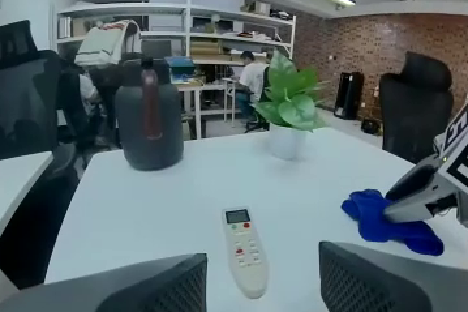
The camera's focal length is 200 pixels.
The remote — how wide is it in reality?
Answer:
0.042 meters.
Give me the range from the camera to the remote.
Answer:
0.220 meters.
